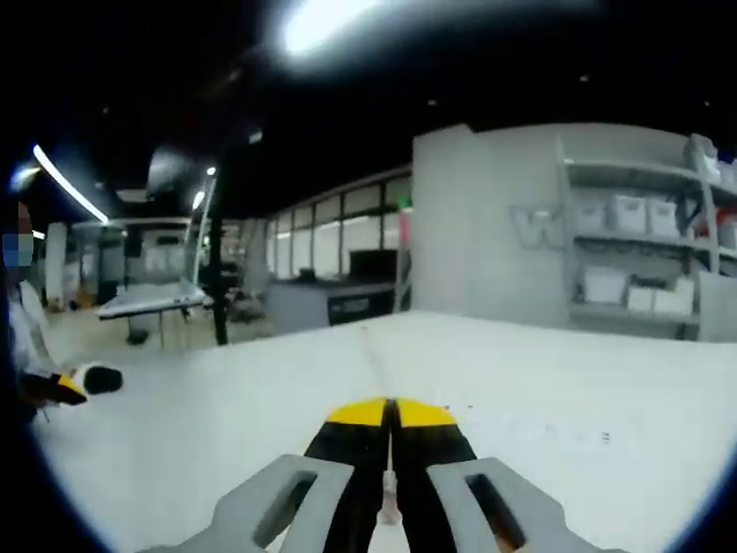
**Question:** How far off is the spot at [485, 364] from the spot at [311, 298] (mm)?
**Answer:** Approximately 1964 millimetres

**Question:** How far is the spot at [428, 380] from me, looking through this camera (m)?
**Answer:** Approximately 0.408 metres

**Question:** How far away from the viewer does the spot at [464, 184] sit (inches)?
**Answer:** Approximately 99.8 inches

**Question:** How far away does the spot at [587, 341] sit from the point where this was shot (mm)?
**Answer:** Approximately 540 millimetres

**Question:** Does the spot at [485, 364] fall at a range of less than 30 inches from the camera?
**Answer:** Yes

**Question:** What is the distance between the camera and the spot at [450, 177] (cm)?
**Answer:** Approximately 260.6 centimetres

